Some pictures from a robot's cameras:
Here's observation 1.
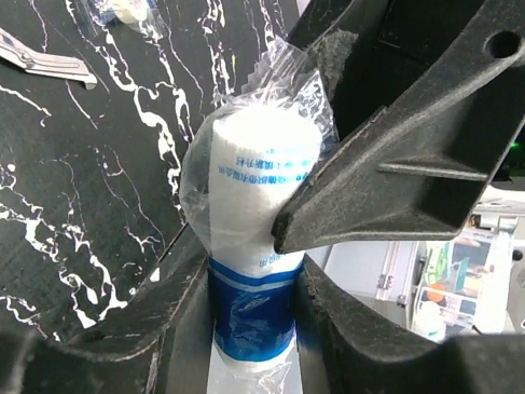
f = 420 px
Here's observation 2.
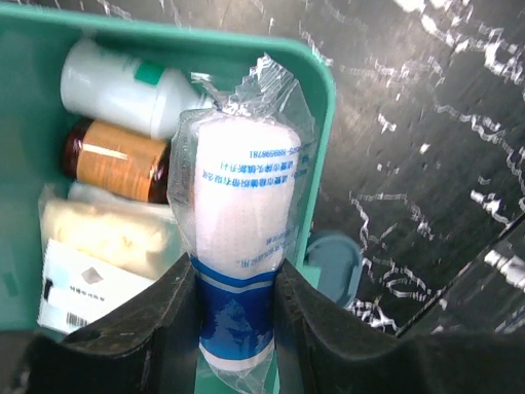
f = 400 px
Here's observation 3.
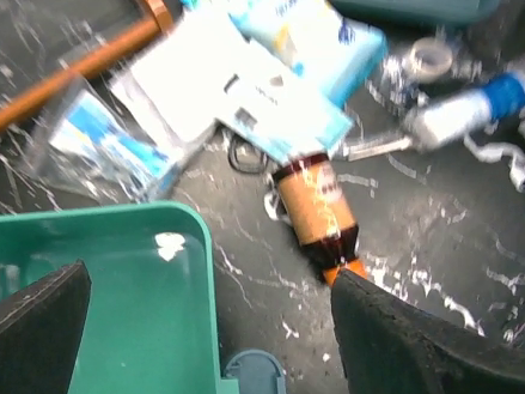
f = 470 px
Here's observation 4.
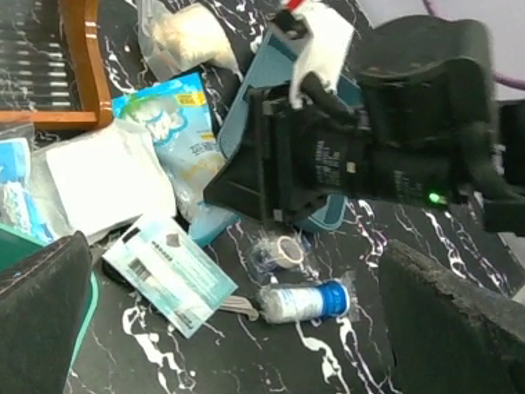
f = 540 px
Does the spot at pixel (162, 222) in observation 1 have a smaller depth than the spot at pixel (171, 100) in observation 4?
yes

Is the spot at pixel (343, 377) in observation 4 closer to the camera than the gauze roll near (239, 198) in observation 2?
no

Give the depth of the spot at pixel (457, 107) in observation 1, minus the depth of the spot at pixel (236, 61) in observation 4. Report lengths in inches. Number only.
-17.7

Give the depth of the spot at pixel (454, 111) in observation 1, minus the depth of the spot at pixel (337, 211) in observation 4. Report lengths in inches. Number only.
-17.4

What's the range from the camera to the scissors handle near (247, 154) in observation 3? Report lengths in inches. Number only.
14.8

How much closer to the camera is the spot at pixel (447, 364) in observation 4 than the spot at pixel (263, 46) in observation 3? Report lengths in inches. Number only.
10.5

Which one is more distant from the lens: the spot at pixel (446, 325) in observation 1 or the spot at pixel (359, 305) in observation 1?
spot at pixel (446, 325) in observation 1

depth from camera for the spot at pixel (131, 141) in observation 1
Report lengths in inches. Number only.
13.2

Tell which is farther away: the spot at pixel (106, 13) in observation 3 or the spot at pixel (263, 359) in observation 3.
spot at pixel (106, 13) in observation 3

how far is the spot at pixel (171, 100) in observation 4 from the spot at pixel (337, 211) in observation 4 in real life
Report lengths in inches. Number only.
8.1

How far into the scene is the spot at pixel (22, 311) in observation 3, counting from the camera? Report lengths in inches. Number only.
3.8

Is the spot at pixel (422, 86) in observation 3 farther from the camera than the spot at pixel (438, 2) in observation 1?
yes

